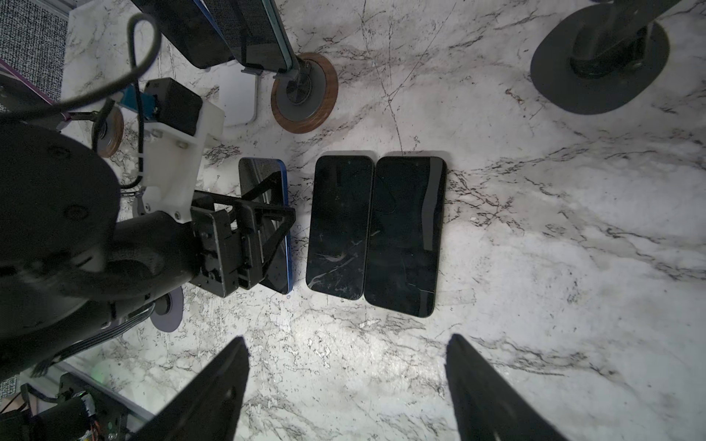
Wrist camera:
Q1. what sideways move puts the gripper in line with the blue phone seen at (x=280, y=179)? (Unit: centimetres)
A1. left: 7

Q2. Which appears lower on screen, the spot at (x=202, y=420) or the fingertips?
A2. The spot at (x=202, y=420).

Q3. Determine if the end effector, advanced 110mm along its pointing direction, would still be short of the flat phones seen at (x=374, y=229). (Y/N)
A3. Y.

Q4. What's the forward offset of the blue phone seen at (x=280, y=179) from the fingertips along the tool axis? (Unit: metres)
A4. 0.21

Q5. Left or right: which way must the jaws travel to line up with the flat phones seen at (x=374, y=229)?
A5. right

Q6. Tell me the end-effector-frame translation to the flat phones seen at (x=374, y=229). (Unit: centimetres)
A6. right: 4, down: 5, forward: 16

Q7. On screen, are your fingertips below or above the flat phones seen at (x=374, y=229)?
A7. Below.

